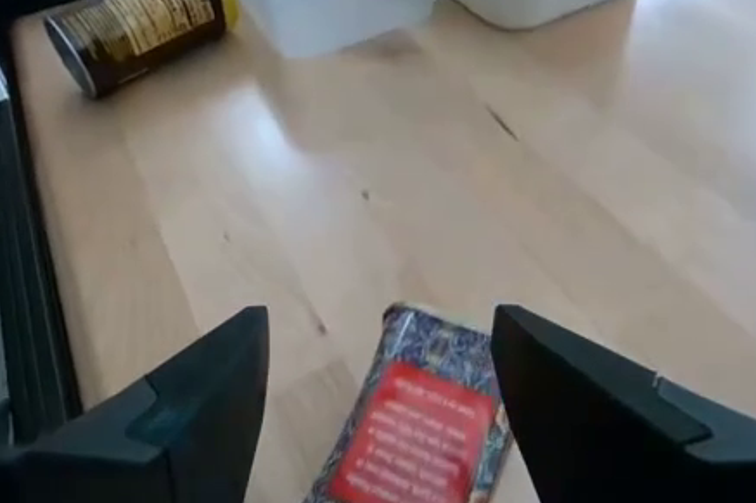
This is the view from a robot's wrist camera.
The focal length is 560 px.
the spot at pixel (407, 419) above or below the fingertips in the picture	Below.
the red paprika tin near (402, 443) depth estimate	0.129 m.
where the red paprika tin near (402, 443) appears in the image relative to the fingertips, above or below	Below.
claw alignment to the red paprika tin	0.005 m to the right; 0.034 m down.
